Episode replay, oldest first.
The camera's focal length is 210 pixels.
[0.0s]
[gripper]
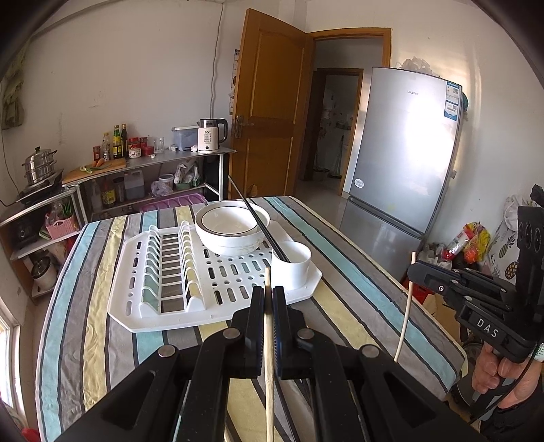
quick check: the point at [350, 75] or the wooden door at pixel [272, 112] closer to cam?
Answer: The wooden door at pixel [272, 112].
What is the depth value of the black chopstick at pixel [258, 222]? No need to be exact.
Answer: 360 millimetres.
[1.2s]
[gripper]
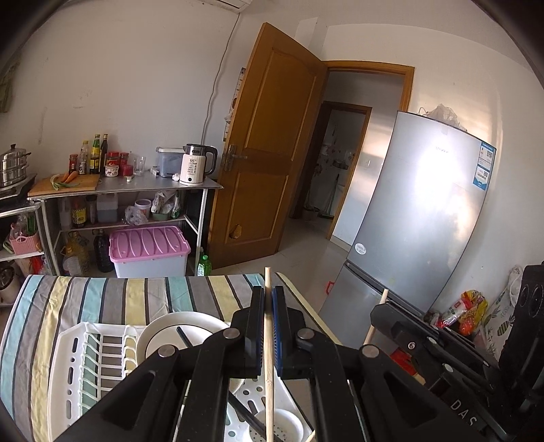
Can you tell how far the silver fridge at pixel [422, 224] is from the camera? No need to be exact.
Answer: 677 millimetres.
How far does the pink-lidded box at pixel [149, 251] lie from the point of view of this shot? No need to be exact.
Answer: 1128 millimetres.
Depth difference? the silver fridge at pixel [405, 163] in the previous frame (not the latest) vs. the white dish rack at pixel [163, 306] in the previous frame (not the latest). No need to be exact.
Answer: 489 millimetres.
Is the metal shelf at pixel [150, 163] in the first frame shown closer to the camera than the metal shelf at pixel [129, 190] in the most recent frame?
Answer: No.
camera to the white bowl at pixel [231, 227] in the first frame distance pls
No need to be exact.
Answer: 454 millimetres.
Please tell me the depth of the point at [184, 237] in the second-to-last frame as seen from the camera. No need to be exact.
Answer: 437 millimetres.
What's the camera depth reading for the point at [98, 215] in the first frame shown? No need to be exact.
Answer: 1153 millimetres.
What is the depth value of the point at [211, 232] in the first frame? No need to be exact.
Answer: 375 millimetres.
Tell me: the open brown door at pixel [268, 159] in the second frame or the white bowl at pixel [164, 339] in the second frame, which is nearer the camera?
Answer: The white bowl.
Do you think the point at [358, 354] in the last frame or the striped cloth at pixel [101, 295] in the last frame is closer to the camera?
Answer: The point at [358, 354] in the last frame.
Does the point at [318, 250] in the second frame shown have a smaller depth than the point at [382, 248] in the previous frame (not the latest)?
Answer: No.
